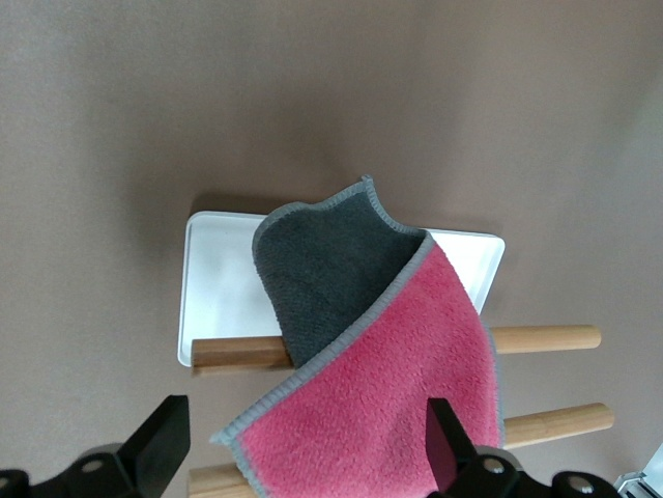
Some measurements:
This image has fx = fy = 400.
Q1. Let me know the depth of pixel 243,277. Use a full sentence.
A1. From the viewpoint of this photo, pixel 243,277 is 26.0 cm away.

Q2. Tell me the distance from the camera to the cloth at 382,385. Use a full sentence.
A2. From the lens, the cloth at 382,385 is about 16.2 cm away.

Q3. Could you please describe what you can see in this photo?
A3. A pink and dark grey cloth with lighter grey edging lies across two round wooden bars, with a white rectangular tray-like object beneath it. The background is a plain brownish-grey surface. Two black gripper fingers reach in from the bottom of the view.

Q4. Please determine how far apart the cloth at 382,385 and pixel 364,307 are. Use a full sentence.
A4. The direct distance between the cloth at 382,385 and pixel 364,307 works out to 3.6 cm.

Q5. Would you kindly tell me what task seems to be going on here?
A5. Probably hanging or removing a cloth on a rack.

